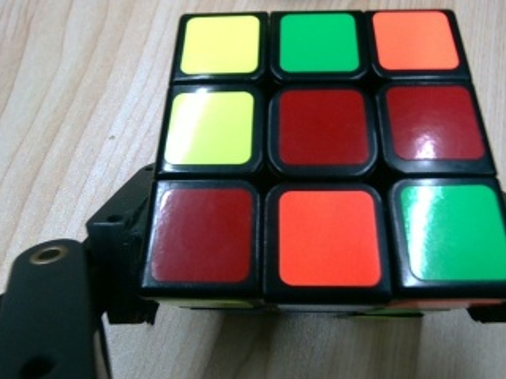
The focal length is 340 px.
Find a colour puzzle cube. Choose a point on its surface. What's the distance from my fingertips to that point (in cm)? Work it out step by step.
Where the fingertips would meet: at (305, 195), depth ≈ 11.2 cm
Colour puzzle cube: at (328, 210), depth ≈ 6.3 cm
Ahead = object depth - fingertip depth = 6.3 - 11.2 = -4.9 cm
Right of the fingertips ≈ 0.0 cm
Down from the fingertips ≈ 0.2 cm
Total distance = sqrt(ahead^2 + right^2 + down^2) = sqrt((-4.9)^2 + 0.0^2 + 0.2^2) = 4.9 cm
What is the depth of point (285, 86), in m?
0.074
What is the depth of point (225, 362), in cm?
9.6
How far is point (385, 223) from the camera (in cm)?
6.3
